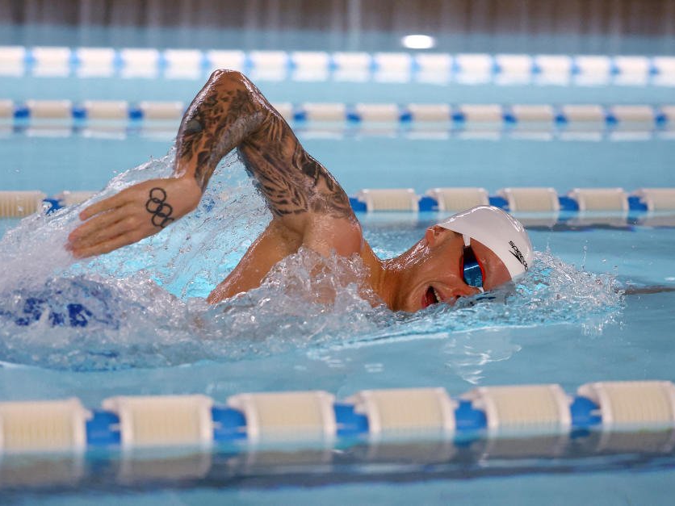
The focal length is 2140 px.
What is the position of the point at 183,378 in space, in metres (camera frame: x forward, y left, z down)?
(4.63, 0.33, 0.27)

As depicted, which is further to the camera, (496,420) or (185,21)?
(185,21)

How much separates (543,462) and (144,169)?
1.20 meters

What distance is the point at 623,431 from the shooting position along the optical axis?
439 centimetres

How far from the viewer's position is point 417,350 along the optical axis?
5230 mm

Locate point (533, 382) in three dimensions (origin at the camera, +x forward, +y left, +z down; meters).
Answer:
(4.94, -0.45, 0.30)

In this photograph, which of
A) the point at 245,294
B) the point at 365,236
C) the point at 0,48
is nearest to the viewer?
the point at 245,294

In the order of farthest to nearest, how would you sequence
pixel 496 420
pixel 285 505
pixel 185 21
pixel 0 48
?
1. pixel 185 21
2. pixel 0 48
3. pixel 496 420
4. pixel 285 505

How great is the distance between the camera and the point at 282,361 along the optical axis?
4.91 m

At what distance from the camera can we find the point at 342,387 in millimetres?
4660

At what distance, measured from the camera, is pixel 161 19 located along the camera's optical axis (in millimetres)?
25900

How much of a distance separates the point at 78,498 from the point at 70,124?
9.93m

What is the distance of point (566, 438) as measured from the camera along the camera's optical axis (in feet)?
14.1

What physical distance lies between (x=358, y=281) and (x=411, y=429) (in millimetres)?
994

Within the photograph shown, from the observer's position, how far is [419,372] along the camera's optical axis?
16.2ft

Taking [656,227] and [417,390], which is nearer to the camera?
[417,390]

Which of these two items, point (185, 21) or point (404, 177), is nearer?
point (404, 177)

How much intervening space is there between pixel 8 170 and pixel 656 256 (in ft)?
12.7

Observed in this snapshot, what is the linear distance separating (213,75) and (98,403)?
774mm

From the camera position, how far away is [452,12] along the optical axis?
92.2 feet

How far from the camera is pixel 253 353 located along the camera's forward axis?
496 cm

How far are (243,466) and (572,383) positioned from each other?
1.26m

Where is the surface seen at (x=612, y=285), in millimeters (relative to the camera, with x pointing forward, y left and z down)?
(6582, -844, 99)
